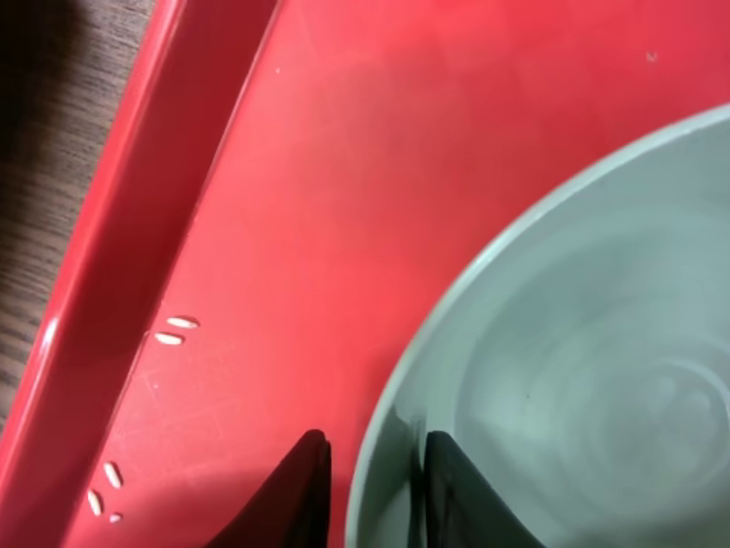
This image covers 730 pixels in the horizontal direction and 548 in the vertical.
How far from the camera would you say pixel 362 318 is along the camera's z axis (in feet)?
0.360

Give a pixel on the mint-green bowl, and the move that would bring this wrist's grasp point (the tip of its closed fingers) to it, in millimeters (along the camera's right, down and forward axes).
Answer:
(624, 350), offset (52, -19, 5)

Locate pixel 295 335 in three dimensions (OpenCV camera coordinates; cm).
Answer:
(-1.5, 1.4, 11.2)

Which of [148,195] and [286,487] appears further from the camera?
[148,195]

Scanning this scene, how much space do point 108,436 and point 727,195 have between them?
5.65 inches

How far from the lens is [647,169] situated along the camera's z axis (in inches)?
3.50

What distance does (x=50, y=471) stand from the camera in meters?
0.114

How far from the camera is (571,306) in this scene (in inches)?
3.90

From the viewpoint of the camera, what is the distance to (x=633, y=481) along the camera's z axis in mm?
105

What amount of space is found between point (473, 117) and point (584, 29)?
27 mm

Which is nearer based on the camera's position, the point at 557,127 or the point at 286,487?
the point at 286,487

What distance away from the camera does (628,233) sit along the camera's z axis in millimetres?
94

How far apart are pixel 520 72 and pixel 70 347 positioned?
4.28 inches

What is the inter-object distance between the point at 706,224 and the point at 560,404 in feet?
0.149

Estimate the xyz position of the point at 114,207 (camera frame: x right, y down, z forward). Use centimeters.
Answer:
(-4.9, -1.3, 9.7)

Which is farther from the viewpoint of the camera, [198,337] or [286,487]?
[198,337]

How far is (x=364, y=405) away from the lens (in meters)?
0.113

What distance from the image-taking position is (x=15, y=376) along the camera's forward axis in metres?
0.120
